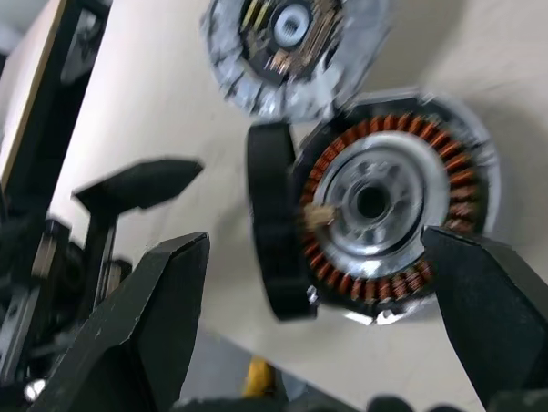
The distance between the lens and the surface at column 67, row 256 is 19.0 centimetres.
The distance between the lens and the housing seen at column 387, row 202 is 14.4 centimetres.
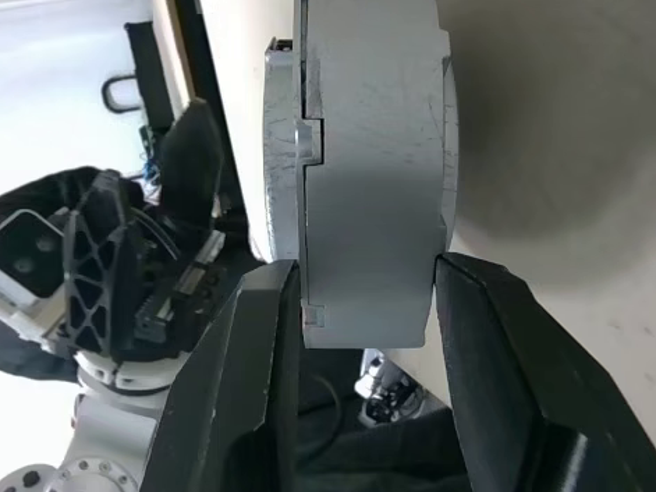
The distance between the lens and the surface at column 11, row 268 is 22.6 centimetres.
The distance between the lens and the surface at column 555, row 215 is 14.1 centimetres.
